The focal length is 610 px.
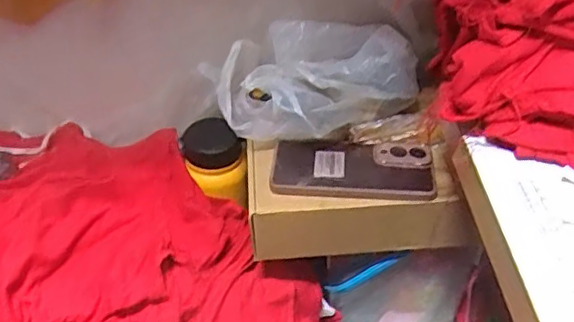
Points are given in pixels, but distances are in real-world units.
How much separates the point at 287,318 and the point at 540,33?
1.262 ft

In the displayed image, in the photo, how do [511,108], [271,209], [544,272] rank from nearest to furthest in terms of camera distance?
[544,272], [511,108], [271,209]

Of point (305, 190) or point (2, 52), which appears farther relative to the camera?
point (2, 52)

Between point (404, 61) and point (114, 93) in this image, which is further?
point (114, 93)

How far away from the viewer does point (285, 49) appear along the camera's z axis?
25.19 inches

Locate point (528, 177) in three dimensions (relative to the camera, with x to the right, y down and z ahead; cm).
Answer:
(18.1, 1.2, 45.5)

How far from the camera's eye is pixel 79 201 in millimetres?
697

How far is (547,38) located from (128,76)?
515 millimetres

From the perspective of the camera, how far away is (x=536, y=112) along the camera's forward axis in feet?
1.472

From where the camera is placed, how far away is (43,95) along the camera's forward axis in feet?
2.620

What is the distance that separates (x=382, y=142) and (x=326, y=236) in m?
0.116

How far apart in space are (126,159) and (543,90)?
0.492 m

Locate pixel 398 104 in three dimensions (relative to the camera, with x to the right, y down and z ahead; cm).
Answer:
(12.2, -6.2, 66.4)

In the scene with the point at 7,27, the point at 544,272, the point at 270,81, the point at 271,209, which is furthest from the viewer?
the point at 7,27

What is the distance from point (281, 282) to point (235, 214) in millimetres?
103

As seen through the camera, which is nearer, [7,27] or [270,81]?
[270,81]

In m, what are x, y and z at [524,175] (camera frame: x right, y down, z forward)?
(0.178, 0.011, 0.456)

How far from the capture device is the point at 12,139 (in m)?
0.786

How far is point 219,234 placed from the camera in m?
0.682

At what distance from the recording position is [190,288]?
0.665m

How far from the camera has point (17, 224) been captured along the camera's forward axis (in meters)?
0.650

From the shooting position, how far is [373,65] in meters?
0.610

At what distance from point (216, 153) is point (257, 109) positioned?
3.67 inches
